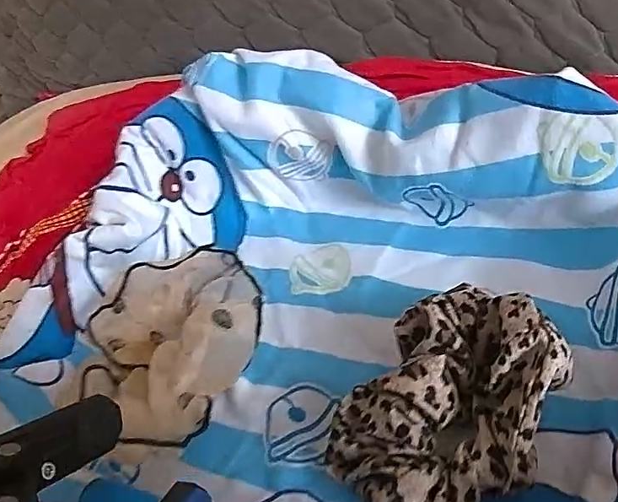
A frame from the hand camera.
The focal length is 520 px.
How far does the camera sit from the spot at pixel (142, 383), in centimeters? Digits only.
19

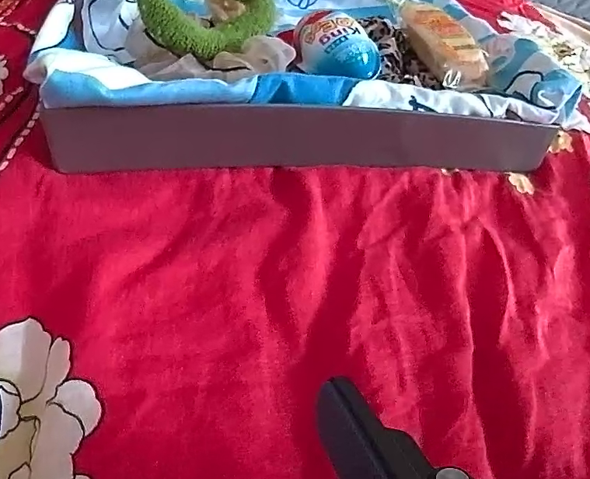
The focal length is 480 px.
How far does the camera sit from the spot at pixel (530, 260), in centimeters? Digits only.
23

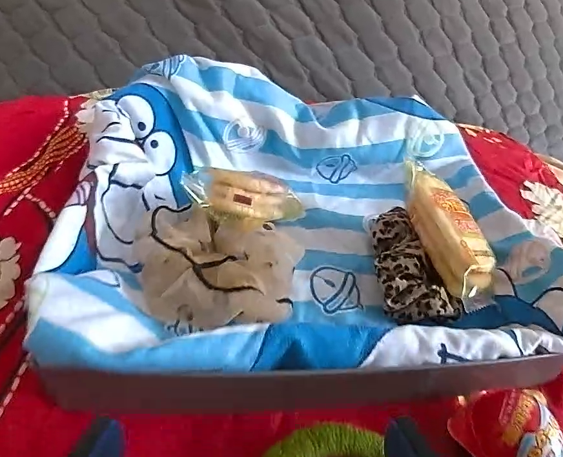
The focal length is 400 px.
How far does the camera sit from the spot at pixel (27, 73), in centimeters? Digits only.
45

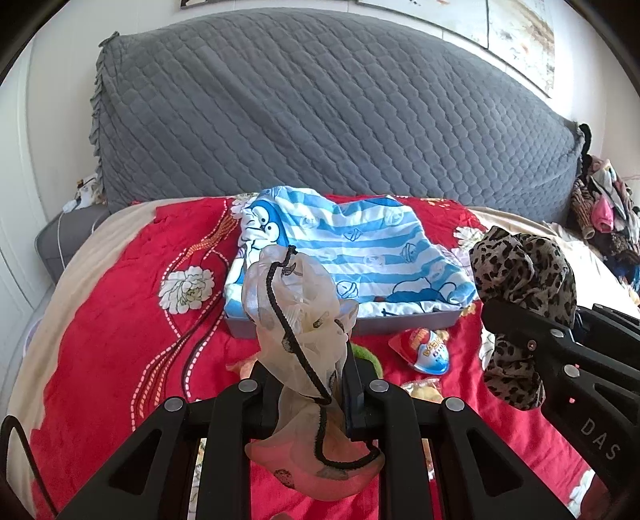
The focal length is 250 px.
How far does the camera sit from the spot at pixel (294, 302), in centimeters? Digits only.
9

